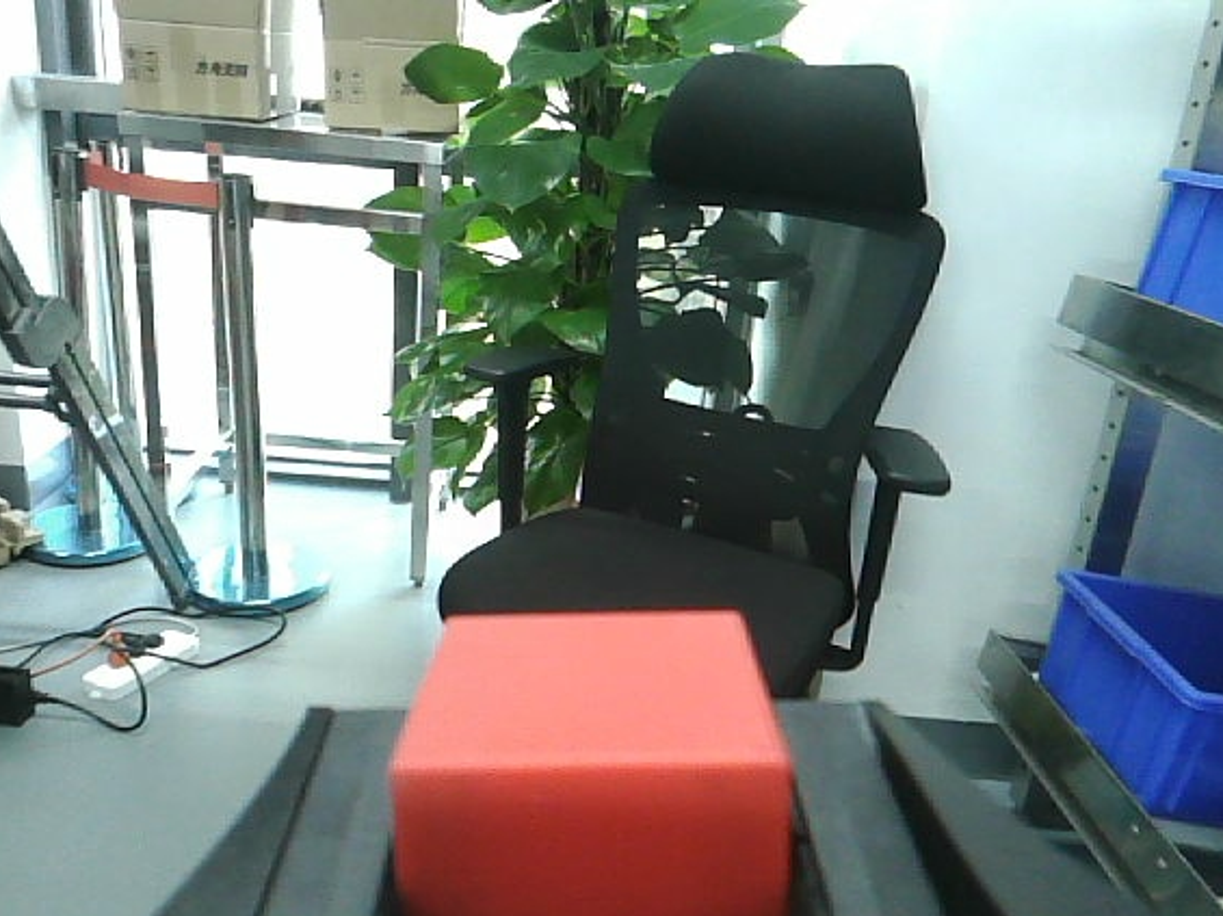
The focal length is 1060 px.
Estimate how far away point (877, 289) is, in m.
1.526
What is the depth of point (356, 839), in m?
0.081
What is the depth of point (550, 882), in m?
0.080
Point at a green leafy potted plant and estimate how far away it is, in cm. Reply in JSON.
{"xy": [518, 146], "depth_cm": 181.5}
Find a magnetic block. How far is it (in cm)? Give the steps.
Location: (594, 789)
Edge pixels: (397, 825), (791, 825)
Apparent size = 791 - 397 = 394 px
Actual size ~ 2.9 cm
Depth = focal length * actual size / apparent size = 1060 * 2.9 / 394 = 7.8 cm
